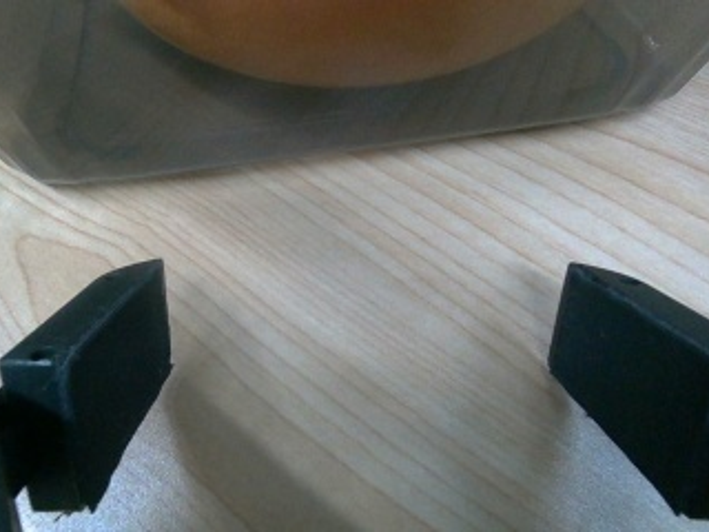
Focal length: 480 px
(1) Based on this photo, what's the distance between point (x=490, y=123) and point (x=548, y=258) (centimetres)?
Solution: 4.0 centimetres
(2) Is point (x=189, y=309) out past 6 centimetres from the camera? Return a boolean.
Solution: true
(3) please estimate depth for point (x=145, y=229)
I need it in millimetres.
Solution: 120 millimetres or so.
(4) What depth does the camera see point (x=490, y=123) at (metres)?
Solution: The depth is 0.132 metres.
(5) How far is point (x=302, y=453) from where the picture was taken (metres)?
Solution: That's 0.095 metres.
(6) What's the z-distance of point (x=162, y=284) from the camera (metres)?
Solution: Point (x=162, y=284) sits about 0.086 metres away.
